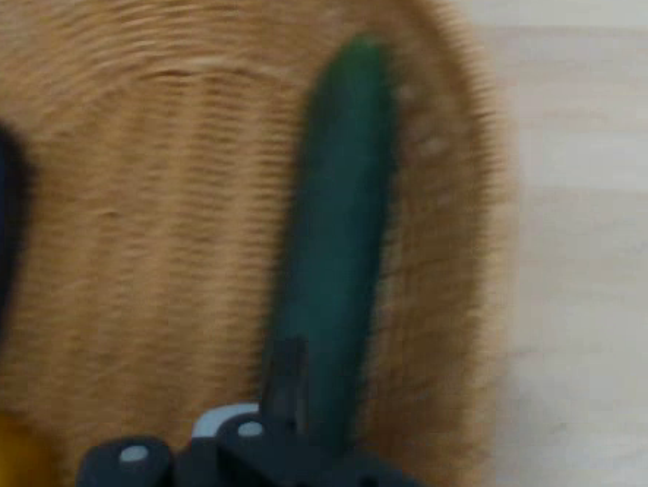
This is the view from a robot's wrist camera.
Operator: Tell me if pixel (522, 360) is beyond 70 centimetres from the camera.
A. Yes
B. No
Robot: B
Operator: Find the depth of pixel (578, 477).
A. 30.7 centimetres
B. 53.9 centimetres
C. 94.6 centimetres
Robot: A
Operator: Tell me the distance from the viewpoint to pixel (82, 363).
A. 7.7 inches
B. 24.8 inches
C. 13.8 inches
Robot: C
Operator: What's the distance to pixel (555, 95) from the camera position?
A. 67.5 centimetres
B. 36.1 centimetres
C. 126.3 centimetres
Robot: B
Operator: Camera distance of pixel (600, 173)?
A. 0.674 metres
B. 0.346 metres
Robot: B
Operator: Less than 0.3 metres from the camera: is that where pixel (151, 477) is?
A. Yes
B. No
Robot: A
